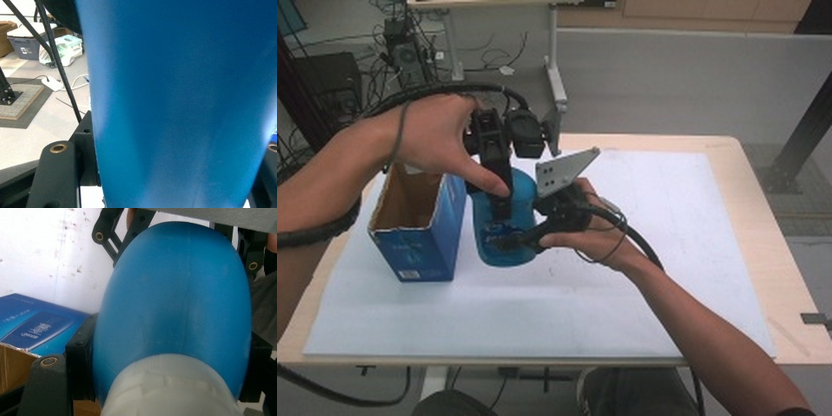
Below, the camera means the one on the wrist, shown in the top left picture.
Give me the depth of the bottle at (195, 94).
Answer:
approximately 0.04 meters
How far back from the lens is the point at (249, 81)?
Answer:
approximately 0.04 meters
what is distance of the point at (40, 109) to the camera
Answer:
approximately 1.44 meters
